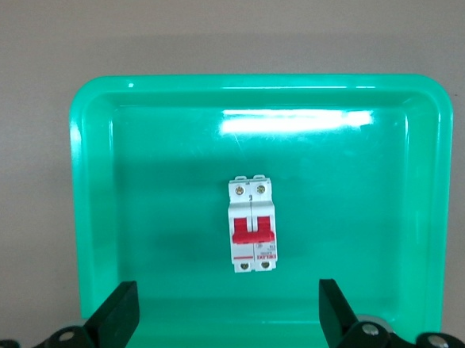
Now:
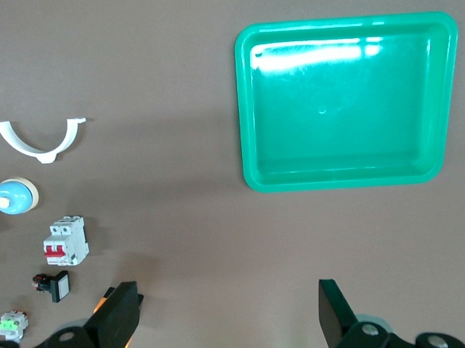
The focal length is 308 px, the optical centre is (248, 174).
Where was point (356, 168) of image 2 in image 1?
[289, 321]
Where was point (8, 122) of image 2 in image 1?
out of view
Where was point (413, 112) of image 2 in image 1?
[384, 233]
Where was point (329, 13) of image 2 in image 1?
[241, 67]
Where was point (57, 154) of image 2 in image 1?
out of view
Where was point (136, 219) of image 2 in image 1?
out of view
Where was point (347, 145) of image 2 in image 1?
[274, 281]
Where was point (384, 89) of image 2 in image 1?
[334, 192]
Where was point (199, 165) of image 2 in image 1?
[20, 297]
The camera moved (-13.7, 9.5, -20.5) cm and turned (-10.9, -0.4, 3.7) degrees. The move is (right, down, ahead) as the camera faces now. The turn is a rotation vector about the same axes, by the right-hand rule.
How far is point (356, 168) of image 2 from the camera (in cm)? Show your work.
Match in image 1: (289, 321)
Lens distortion: small
Corrected for the turn = (289, 321) rotated by (10.9, 0.4, -3.7) degrees = (295, 252)
Shift in y = 252 - 168 = 84 px
Pixels from centre = 252 - 174 = 78 px
Depth = (focal length * move down - pixels from centre * move ahead) / shift = (308 * 9.5 - 78 * (-20.5)) / 84 = (2926 - (-1599)) / 84 = 4525 / 84 = 53.9 cm
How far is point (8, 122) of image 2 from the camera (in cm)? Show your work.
Match in image 1: out of view, so can't triangulate
Estimated depth: about 50.6 cm
